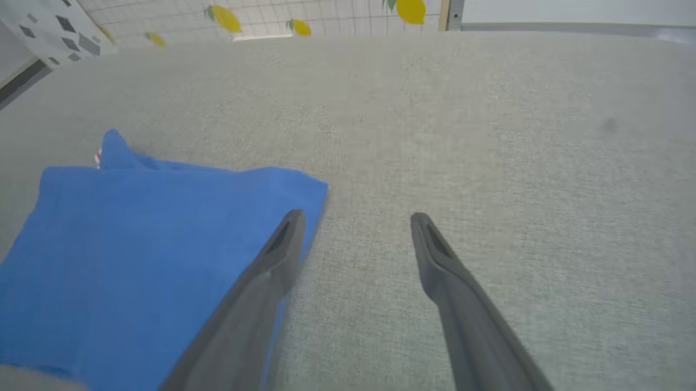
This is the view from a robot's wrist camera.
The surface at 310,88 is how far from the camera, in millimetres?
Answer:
That's 285 mm.
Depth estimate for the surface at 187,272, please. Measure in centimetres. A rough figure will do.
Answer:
The depth is 17 cm.
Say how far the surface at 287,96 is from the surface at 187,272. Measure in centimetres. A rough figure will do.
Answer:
About 19 cm, straight-line.
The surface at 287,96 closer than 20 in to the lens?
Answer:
Yes.
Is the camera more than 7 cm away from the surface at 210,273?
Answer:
Yes.
